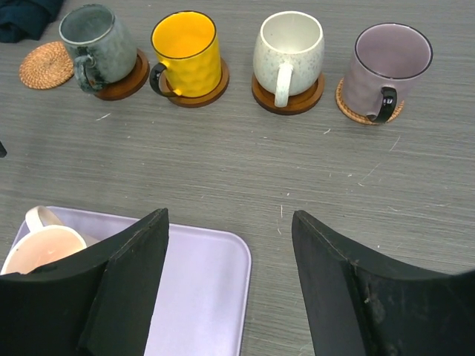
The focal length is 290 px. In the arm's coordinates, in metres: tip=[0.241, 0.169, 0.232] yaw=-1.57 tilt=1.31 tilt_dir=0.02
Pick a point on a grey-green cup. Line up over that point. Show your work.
Grey-green cup: at (95, 45)
Where the gripper would land: (250, 272)
Gap right in the image ~ -0.197 m
Gap up in the image ~ 0.287 m
Image right, in the arm's axes = (cos(yaw), sin(yaw)) = (cos(-1.57), sin(-1.57)) = (0.001, -1.000)
Image up, in the arm's axes = (-sin(yaw), cos(yaw)) = (1.000, 0.001)
Move = gap right * image right + gap up * image up = -0.197 * (0.001, -1.000) + 0.287 * (1.000, 0.001) = (0.287, 0.197) m
New position = tip + move = (0.241, 0.169) + (0.287, 0.197) = (0.528, 0.366) m
Length of the move = sqrt(0.287**2 + 0.197**2) = 0.348 m
Lined up already (within 0.02 m)? 0.348 >= 0.02, so no
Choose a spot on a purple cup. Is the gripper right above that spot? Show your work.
Purple cup: at (386, 67)
Where the gripper would land: (250, 272)
Gap right in the image ~ 0.194 m
Gap up in the image ~ 0.257 m
Image right, in the arm's axes = (cos(yaw), sin(yaw)) = (cos(-1.57), sin(-1.57)) = (0.001, -1.000)
Image up, in the arm's axes = (-sin(yaw), cos(yaw)) = (1.000, 0.001)
Move = gap right * image right + gap up * image up = 0.194 * (0.001, -1.000) + 0.257 * (1.000, 0.001) = (0.257, -0.194) m
New position = tip + move = (0.241, 0.169) + (0.257, -0.194) = (0.498, -0.025) m
Length of the move = sqrt(0.257**2 + (-0.194)**2) = 0.322 m
Lined up (within 0.02 m)? 0.322 >= 0.02, so no
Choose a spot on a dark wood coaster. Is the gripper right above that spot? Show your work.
Dark wood coaster: at (125, 80)
Where the gripper would land: (250, 272)
Gap right in the image ~ -0.191 m
Gap up in the image ~ 0.297 m
Image right, in the arm's axes = (cos(yaw), sin(yaw)) = (cos(-1.57), sin(-1.57)) = (0.001, -1.000)
Image up, in the arm's axes = (-sin(yaw), cos(yaw)) = (1.000, 0.001)
Move = gap right * image right + gap up * image up = -0.191 * (0.001, -1.000) + 0.297 * (1.000, 0.001) = (0.297, 0.191) m
New position = tip + move = (0.241, 0.169) + (0.297, 0.191) = (0.538, 0.360) m
Length of the move = sqrt(0.297**2 + 0.191**2) = 0.353 m
Lined up (within 0.02 m)? 0.353 >= 0.02, so no
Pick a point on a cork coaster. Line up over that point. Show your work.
Cork coaster: at (355, 116)
Where the gripper would land: (250, 272)
Gap right in the image ~ 0.156 m
Gap up in the image ~ 0.209 m
Image right, in the arm's axes = (cos(yaw), sin(yaw)) = (cos(-1.57), sin(-1.57)) = (0.001, -1.000)
Image up, in the arm's axes = (-sin(yaw), cos(yaw)) = (1.000, 0.001)
Move = gap right * image right + gap up * image up = 0.156 * (0.001, -1.000) + 0.209 * (1.000, 0.001) = (0.209, -0.156) m
New position = tip + move = (0.241, 0.169) + (0.209, -0.156) = (0.450, 0.013) m
Length of the move = sqrt(0.209**2 + (-0.156)**2) = 0.261 m
Lined up already (within 0.02 m)? 0.261 >= 0.02, so no
